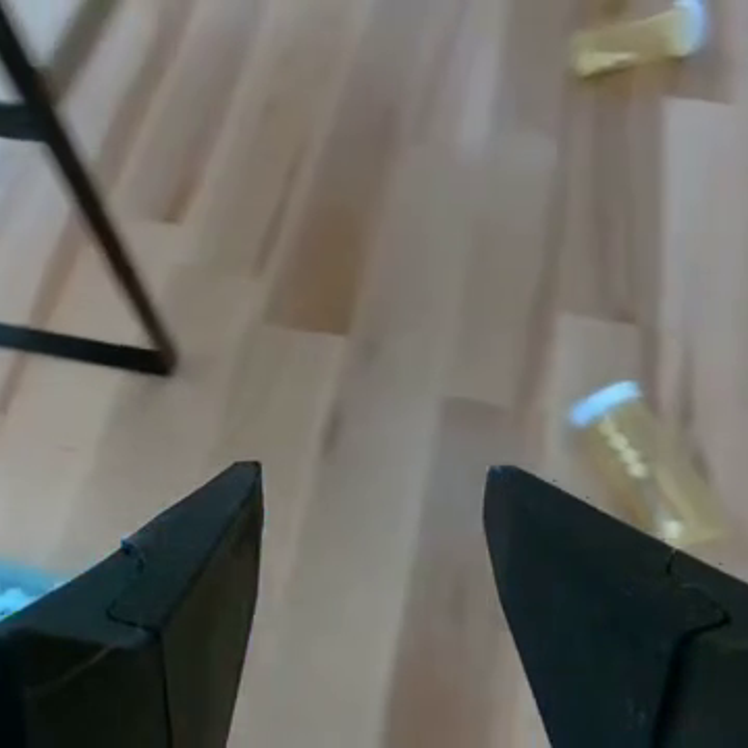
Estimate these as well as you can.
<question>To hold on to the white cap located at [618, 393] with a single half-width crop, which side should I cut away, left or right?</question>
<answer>left</answer>
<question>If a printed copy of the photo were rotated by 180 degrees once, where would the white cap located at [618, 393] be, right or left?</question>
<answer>left</answer>
